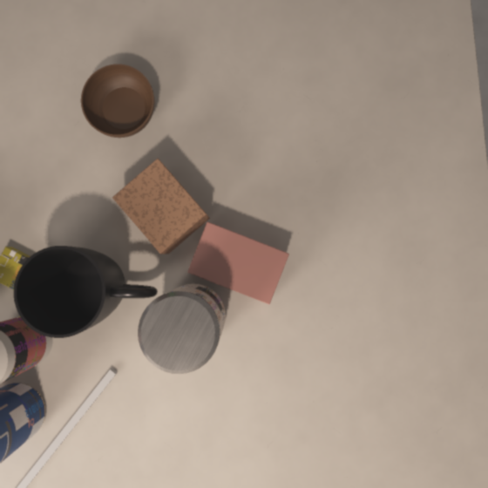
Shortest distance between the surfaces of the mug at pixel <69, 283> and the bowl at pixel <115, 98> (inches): 5 inches
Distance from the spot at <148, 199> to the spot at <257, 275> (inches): 6 inches
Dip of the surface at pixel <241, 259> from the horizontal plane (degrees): 0 deg
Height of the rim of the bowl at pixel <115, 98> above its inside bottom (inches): 1 inch
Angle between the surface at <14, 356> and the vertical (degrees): 0 deg
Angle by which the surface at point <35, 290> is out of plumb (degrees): 2 deg
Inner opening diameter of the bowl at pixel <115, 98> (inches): 3 inches
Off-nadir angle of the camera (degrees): 2 deg
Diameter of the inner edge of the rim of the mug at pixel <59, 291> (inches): 3 inches
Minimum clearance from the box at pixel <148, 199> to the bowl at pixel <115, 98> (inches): 2 inches
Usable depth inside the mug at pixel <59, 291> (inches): 3 inches
